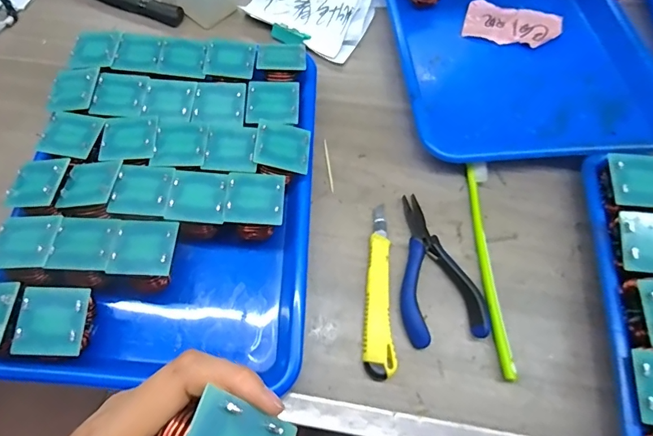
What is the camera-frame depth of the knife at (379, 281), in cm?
34.9
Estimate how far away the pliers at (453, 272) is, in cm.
35.5
